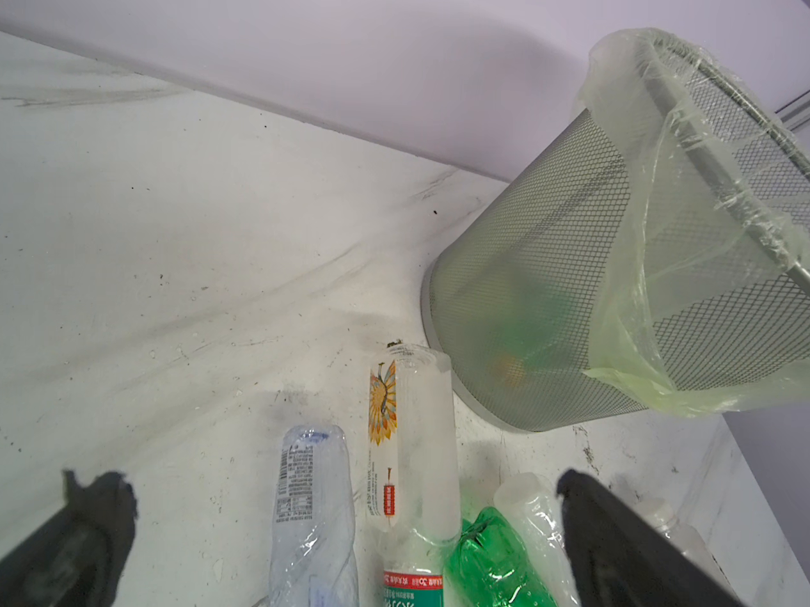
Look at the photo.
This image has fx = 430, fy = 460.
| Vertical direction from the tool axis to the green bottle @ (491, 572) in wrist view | Down. |
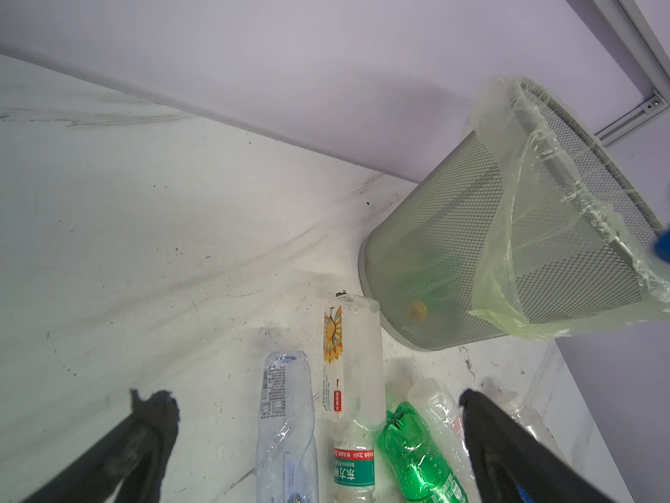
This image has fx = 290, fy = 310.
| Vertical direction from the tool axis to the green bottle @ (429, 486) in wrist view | Down. |
